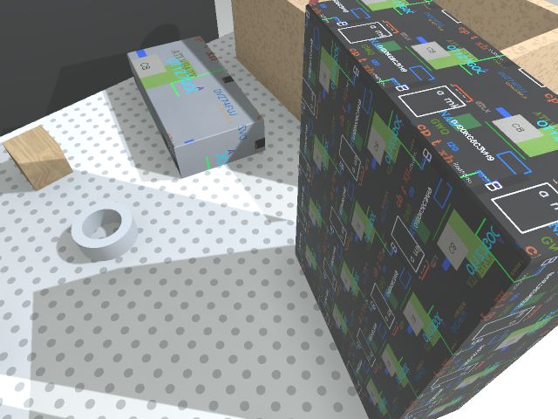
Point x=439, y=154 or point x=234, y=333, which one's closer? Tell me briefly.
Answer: It's point x=439, y=154.
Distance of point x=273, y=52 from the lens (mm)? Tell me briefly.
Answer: Point x=273, y=52 sits about 449 millimetres away.
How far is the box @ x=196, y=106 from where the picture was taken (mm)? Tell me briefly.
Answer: Maybe 413 millimetres.
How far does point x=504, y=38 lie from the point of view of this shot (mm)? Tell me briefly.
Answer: 414 millimetres.
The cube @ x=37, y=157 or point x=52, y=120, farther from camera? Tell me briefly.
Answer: Point x=52, y=120, I'd say.
